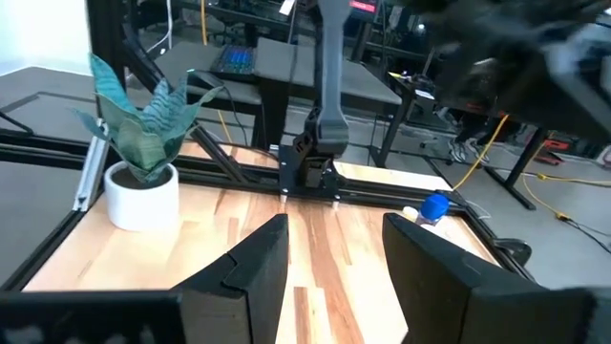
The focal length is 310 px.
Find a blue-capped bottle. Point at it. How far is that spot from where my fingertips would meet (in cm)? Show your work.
Where the fingertips would meet: pixel (341, 224), depth ≈ 10.9 cm
Blue-capped bottle: pixel (435, 204), depth ≈ 54.5 cm
Ahead = object depth − fingertip depth = 54.5 − 10.9 = 43.6 cm
Right of the fingertips ≈ 20.9 cm
Down from the fingertips ≈ 4.0 cm
Distance = √(ahead² + right² + down²) = √(43.6² + 20.9² + 4.0²) = 48.5 cm
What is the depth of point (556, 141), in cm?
361.3
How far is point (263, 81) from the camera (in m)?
0.90
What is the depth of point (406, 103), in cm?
240.0
